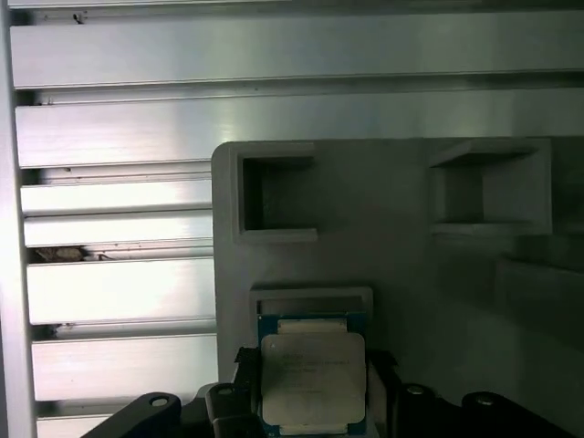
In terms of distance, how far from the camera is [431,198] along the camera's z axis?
18.0 cm

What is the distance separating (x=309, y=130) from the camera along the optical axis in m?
0.183

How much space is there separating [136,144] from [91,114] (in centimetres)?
2.7

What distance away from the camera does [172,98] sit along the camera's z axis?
183mm

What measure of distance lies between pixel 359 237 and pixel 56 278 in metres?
0.156

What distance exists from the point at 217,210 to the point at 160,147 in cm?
4.4

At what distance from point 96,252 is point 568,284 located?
217 millimetres

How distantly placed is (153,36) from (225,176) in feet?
0.264

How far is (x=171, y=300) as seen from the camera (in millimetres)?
185

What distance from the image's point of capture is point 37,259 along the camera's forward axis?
0.185 metres

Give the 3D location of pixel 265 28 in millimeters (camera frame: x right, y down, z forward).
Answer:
(-14, -98, 181)

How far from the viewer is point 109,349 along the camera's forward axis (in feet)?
0.608

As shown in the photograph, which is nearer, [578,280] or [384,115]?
[578,280]

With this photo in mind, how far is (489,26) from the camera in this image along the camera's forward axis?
0.184 metres

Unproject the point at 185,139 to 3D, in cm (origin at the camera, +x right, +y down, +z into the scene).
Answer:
(-5.4, -4.3, 18.2)

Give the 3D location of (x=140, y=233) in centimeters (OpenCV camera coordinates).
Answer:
(-7.7, 0.5, 18.5)

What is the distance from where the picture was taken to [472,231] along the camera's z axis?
0.505 ft

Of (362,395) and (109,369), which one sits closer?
(362,395)

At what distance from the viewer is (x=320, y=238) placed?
17.9cm

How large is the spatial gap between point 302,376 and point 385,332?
0.057 m

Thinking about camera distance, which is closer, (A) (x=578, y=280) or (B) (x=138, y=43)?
(A) (x=578, y=280)
